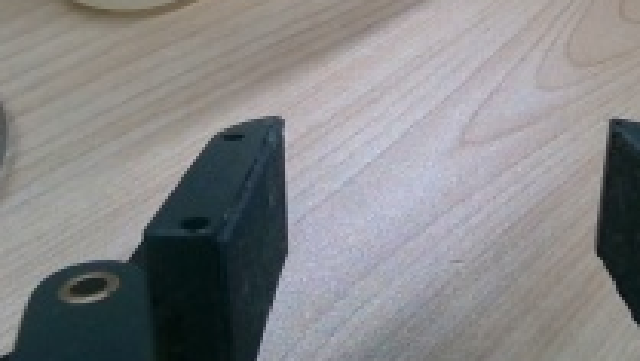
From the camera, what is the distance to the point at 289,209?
147 millimetres

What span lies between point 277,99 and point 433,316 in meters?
0.068

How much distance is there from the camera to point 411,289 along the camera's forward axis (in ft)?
0.444

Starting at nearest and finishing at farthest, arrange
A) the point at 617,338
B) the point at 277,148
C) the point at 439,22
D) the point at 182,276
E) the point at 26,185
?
1. the point at 182,276
2. the point at 277,148
3. the point at 617,338
4. the point at 26,185
5. the point at 439,22

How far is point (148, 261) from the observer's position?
7.2 centimetres

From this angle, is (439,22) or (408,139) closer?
(408,139)

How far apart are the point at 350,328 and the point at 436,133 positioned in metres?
0.055

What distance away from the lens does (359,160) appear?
155 millimetres

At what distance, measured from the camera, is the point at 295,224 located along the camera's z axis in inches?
5.69

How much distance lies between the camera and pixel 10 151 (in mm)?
155

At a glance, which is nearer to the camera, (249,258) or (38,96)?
(249,258)

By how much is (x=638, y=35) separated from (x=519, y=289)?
9.8cm

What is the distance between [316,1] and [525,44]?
0.061m

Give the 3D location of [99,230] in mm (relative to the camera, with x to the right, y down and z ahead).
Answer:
(-45, 10, 143)

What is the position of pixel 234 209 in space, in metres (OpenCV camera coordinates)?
(-0.009, 0.003, 0.076)

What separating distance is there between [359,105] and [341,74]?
0.012m

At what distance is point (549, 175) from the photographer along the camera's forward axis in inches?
6.05

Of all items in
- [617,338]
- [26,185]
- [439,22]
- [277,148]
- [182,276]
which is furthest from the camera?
[439,22]

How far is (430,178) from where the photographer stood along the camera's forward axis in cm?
15.2

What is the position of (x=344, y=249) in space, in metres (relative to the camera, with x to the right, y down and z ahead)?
(0.005, 0.014, 0.141)

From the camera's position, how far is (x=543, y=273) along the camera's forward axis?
13.8cm

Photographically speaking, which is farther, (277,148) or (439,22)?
(439,22)
